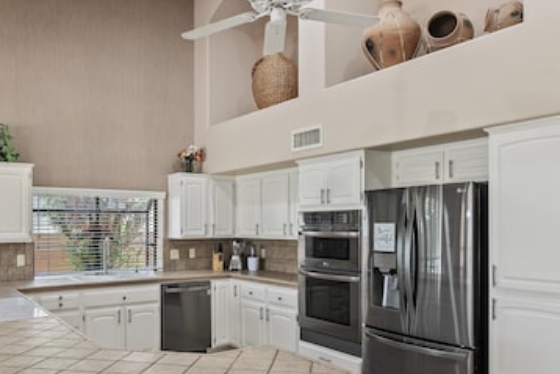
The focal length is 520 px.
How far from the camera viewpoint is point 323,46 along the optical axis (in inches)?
178

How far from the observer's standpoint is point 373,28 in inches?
163

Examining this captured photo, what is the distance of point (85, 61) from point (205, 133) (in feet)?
4.87

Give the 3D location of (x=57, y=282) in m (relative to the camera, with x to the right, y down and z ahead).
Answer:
(-2.12, 0.91, 4.72)

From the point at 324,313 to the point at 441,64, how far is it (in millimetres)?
2107

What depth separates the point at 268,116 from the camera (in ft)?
16.5

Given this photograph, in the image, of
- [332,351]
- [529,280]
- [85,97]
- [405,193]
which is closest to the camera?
[529,280]

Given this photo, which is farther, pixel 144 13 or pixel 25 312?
pixel 144 13

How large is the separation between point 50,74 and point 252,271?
299 centimetres

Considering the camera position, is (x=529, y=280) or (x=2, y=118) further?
(x=2, y=118)

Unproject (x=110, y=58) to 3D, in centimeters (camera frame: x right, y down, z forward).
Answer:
(-185, -138, 564)

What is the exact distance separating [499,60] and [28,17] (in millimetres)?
4397

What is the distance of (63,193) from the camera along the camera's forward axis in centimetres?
522

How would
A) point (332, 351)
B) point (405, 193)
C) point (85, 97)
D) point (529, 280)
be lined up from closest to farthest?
point (529, 280) → point (405, 193) → point (332, 351) → point (85, 97)

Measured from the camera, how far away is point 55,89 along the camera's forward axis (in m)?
5.31

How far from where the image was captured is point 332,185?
4.32m

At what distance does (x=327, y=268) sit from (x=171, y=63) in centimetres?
314

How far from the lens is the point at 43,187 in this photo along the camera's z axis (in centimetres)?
513

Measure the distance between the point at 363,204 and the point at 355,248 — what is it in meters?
0.34

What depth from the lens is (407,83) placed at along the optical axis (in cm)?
374

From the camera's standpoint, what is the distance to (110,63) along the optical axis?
564 cm

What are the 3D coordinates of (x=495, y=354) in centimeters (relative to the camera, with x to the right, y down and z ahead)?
(127, 100, 314)

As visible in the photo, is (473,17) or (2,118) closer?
(473,17)
